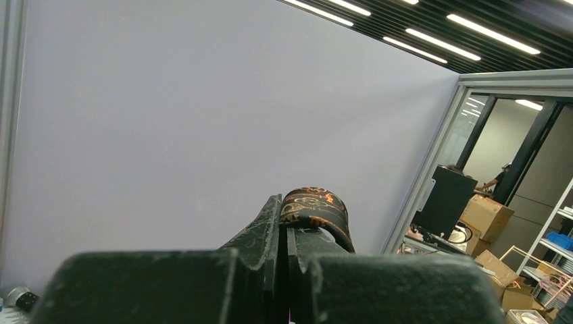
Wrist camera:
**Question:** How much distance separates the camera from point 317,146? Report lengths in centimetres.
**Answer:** 77.0

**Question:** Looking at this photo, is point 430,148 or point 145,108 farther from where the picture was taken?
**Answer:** point 430,148

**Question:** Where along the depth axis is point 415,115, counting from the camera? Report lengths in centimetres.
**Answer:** 77.4

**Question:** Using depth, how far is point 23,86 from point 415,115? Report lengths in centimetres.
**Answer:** 95.4

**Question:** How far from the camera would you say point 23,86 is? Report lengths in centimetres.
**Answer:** 65.7

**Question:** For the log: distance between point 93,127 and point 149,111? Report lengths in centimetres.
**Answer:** 14.2

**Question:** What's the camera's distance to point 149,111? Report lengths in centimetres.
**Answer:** 70.0

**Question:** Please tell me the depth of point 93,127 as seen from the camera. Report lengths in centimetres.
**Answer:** 69.8

